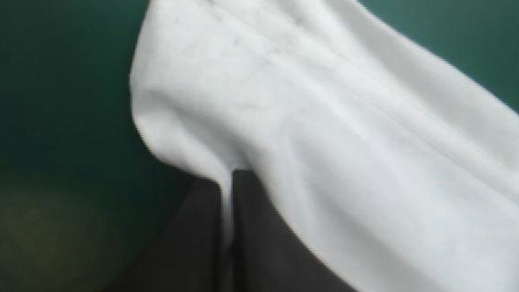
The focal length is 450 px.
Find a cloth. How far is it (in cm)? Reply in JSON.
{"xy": [383, 156], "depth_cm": 11.9}
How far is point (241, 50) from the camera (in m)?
0.112
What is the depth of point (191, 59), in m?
0.109
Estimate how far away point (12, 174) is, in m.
0.109
